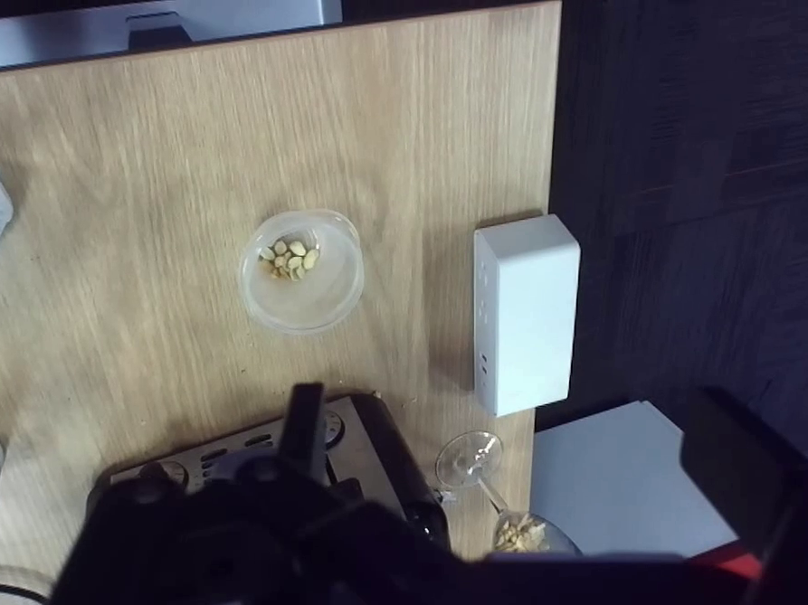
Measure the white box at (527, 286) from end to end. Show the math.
Actual span ≈ 18.3 cm
Opposite edges: (527, 219), (527, 408)
Span in the image = 408 - 219 = 189 px
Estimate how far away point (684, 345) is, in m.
2.02
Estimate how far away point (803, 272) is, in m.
2.03
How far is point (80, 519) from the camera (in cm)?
61.7
